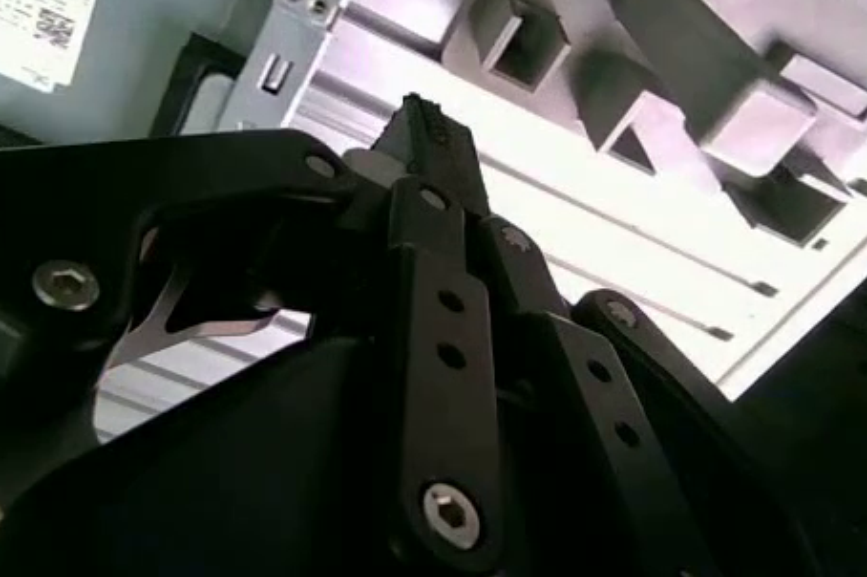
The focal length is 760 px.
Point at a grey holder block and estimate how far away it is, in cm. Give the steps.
Position in the image: (747, 117)
Edge pixels: (676, 104), (738, 36)
Size in the image = √((738 − 676)² + (104 − 36)²) = 92 px
Physical size ≈ 3.0 cm
Depth = focal length × physical size ÷ size in the image = 760 × 3.0 ÷ 92 = 24.8 cm
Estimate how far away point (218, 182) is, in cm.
10.4
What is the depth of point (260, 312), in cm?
11.4
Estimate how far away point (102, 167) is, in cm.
9.5
